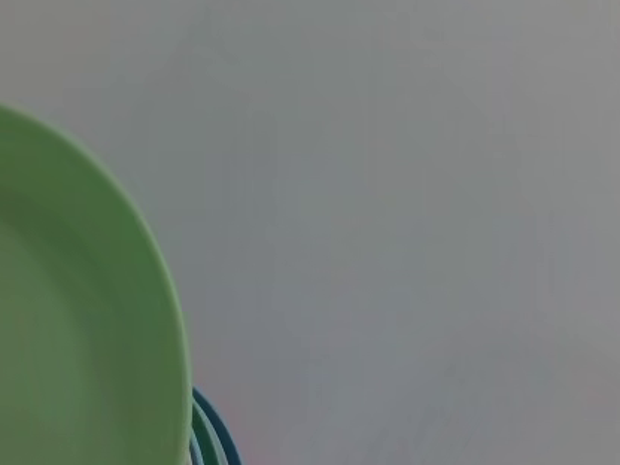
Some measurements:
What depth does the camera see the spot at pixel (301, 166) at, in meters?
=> Relative to the camera, the spot at pixel (301, 166) sits at a depth of 0.553 metres.
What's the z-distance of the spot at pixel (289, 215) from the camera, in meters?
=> Looking through the camera, the spot at pixel (289, 215) is about 0.546 metres away.
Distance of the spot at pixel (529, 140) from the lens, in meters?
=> The scene depth at the spot at pixel (529, 140) is 0.541 metres.
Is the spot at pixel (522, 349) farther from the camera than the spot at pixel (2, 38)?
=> No
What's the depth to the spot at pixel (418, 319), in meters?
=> The range from the camera to the spot at pixel (418, 319) is 0.522 metres.
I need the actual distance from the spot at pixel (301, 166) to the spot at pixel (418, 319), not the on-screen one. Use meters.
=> The real-world distance between the spot at pixel (301, 166) and the spot at pixel (418, 319) is approximately 0.117 metres.
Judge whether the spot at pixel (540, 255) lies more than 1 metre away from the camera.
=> No
